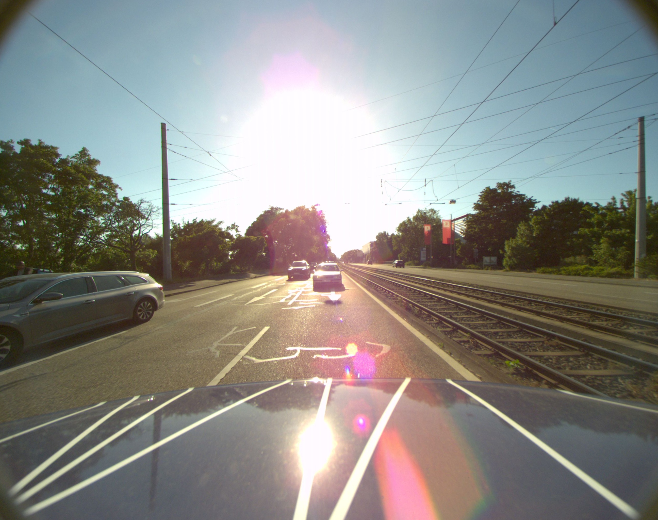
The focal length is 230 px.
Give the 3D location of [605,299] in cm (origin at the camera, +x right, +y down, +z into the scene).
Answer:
(1120, 150, 942)

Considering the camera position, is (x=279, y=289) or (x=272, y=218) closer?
(x=279, y=289)

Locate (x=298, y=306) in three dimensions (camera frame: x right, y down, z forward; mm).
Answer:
(-1188, 1647, 8781)

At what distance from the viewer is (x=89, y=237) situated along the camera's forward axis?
14964 mm

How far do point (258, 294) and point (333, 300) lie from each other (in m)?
4.81

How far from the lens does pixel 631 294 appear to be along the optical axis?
10.9m

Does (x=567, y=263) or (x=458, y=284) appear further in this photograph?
(x=567, y=263)

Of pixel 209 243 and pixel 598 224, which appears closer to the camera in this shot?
pixel 209 243

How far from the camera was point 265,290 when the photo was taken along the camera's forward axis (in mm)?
13997

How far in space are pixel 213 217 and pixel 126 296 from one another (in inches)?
1850

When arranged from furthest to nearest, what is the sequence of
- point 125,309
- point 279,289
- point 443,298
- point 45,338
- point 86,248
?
1. point 86,248
2. point 279,289
3. point 443,298
4. point 125,309
5. point 45,338

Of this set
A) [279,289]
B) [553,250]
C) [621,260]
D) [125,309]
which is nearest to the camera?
[125,309]

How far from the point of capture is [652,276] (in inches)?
608

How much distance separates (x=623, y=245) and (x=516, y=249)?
7719 mm

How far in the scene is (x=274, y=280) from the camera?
66.6 feet

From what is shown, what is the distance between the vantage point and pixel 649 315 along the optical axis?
6.67m

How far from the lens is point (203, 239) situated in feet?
68.0

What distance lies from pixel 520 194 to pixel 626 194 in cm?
1573

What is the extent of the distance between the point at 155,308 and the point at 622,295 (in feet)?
61.1

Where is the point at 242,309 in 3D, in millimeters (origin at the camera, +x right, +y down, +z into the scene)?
(-3170, 1700, 8347)

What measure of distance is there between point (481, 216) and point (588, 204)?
13416 mm

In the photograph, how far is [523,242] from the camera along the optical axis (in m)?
29.0

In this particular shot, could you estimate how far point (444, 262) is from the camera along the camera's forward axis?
52.6 m
